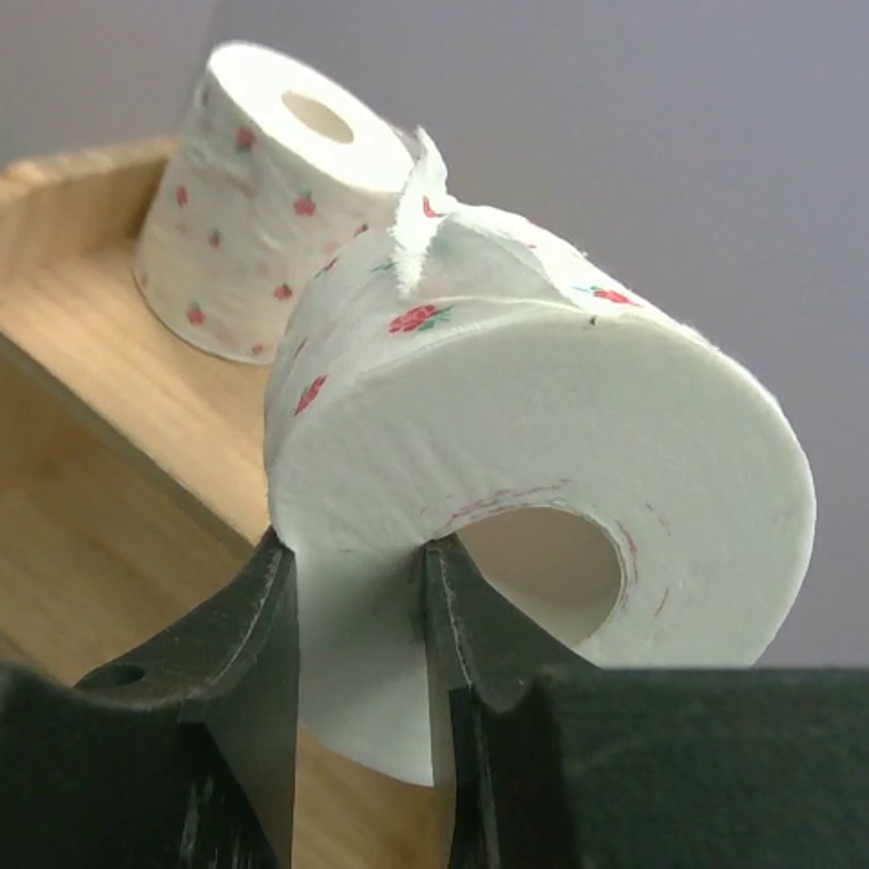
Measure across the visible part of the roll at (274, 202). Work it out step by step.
Actual span: about 15.2 cm
Endpoints: (215, 352), (325, 76)
Span in the image = sqrt((325 - 215)^2 + (352 - 76)^2) = 297 px
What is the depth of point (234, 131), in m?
0.30
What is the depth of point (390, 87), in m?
0.79
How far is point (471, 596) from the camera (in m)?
0.10
